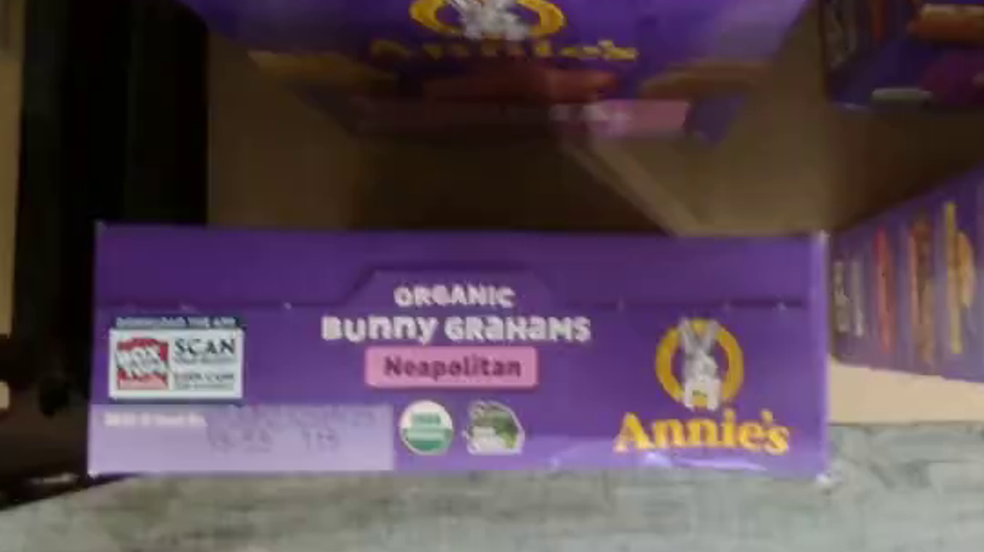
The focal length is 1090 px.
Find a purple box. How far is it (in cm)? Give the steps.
Pixel: (257, 350)
Opposite edges: (93, 351), (826, 351)
Apparent span = 826 - 93 = 733 px
Real span: about 13.5 cm
Depth = focal length * real span / apparent span = 1090 * 13.5 / 733 = 20.1 cm
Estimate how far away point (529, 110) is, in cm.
33.8
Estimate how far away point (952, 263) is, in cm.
25.5
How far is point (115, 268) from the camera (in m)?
0.207
